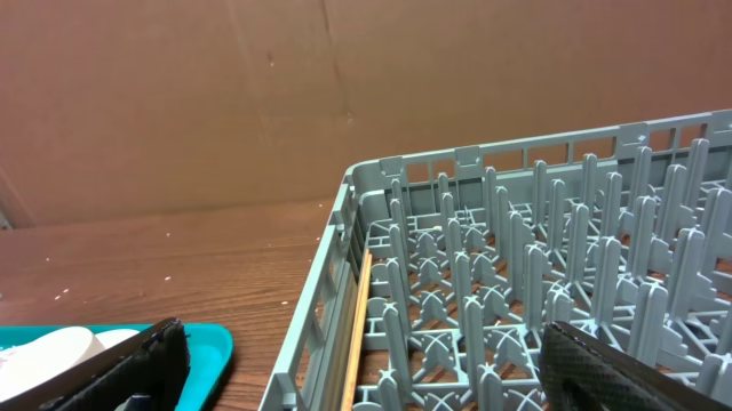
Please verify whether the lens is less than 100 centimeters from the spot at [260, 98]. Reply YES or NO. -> YES
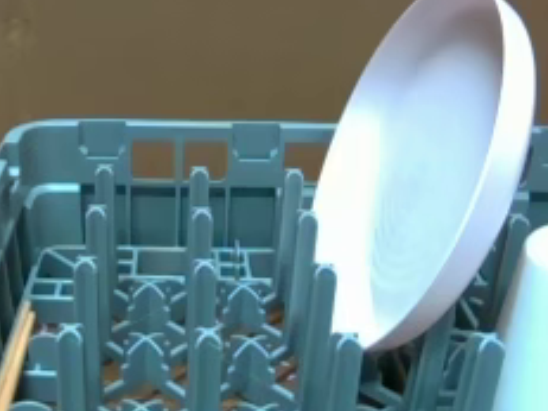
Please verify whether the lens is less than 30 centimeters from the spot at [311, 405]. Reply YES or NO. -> NO
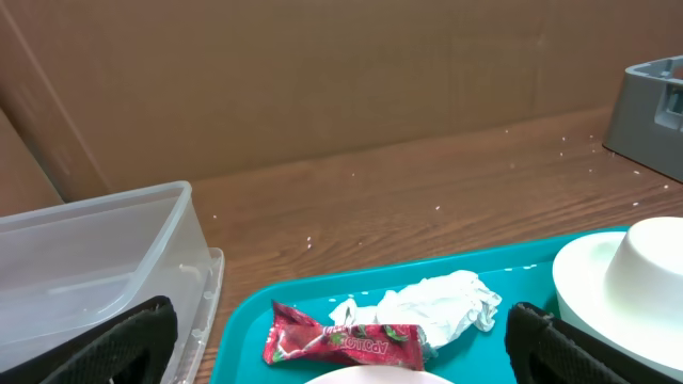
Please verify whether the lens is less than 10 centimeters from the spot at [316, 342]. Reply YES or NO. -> NO
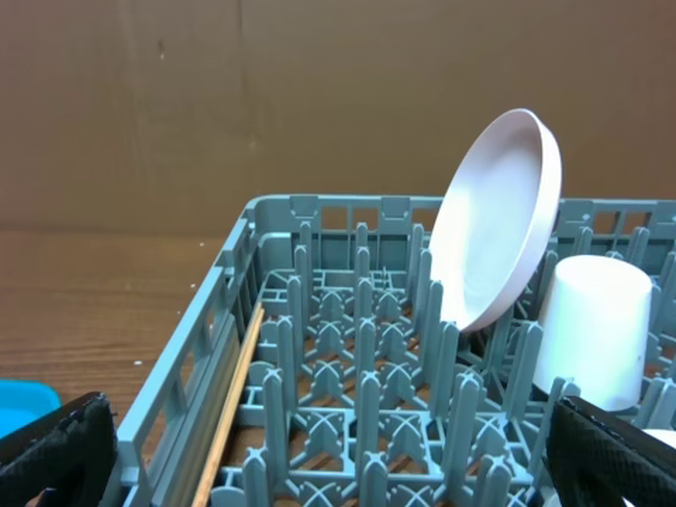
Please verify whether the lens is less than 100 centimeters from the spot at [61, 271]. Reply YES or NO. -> YES
